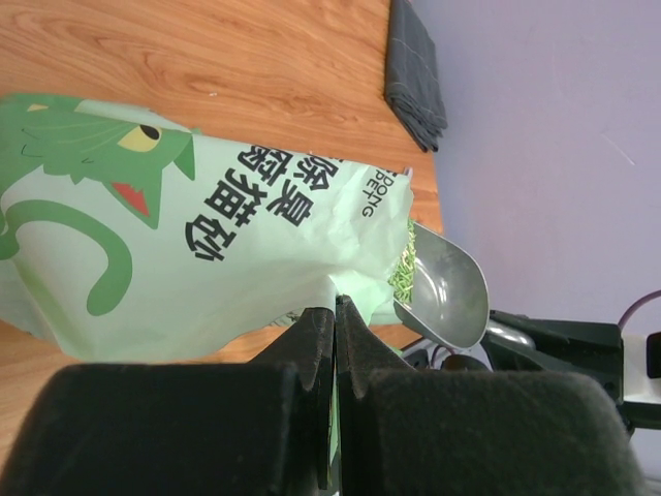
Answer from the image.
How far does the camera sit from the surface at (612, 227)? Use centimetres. Maybe 69 cm.
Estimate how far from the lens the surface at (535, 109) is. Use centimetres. Roughly 75 cm from the viewpoint.
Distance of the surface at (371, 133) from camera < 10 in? no
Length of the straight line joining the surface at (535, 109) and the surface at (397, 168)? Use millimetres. About 299 mm.
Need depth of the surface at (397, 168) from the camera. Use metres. Approximately 0.70 m.
